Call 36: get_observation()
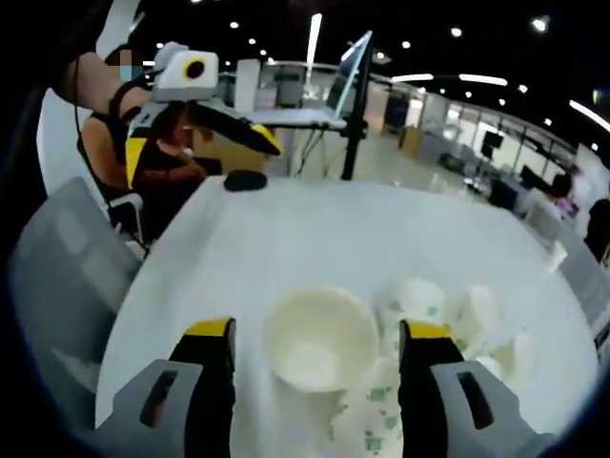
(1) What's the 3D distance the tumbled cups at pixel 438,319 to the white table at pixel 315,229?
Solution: 232 mm
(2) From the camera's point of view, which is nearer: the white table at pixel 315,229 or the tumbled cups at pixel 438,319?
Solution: The tumbled cups
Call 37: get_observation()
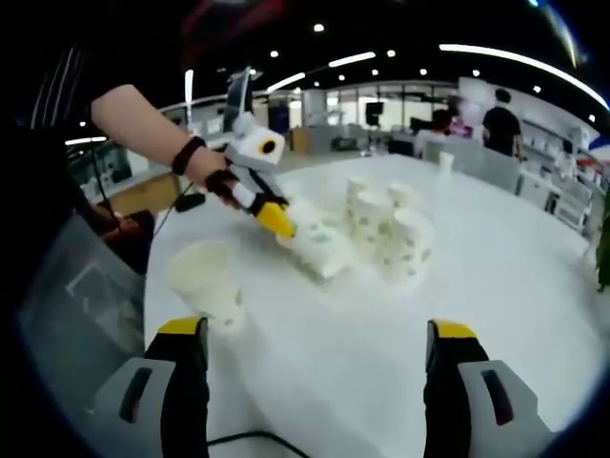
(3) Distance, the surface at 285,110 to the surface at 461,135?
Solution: 4669 mm
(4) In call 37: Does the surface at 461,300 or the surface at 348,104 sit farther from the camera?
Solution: The surface at 348,104
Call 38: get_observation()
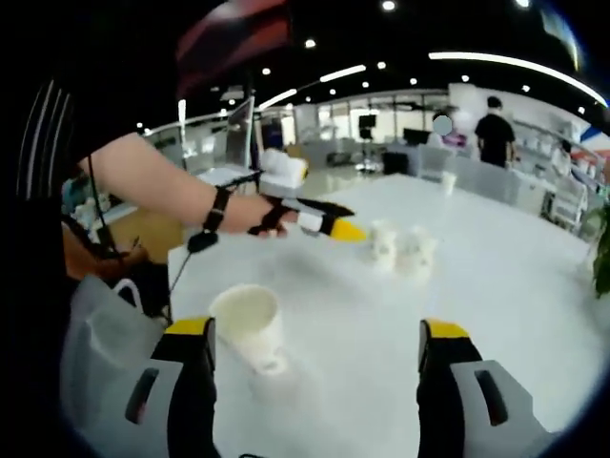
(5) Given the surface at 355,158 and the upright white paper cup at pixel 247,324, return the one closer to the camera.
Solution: The upright white paper cup at pixel 247,324
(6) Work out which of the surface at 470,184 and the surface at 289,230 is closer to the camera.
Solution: The surface at 289,230
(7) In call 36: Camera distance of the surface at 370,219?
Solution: 375 mm
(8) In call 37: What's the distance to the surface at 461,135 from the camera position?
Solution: 1955 mm
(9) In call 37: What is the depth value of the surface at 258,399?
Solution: 122 mm
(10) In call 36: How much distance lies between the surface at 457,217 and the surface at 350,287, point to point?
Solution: 417 mm
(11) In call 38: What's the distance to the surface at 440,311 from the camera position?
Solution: 256 mm
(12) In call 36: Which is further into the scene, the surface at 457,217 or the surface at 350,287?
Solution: The surface at 457,217
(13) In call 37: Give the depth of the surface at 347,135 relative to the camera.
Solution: 4993 mm
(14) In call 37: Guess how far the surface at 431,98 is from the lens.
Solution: 3705 mm
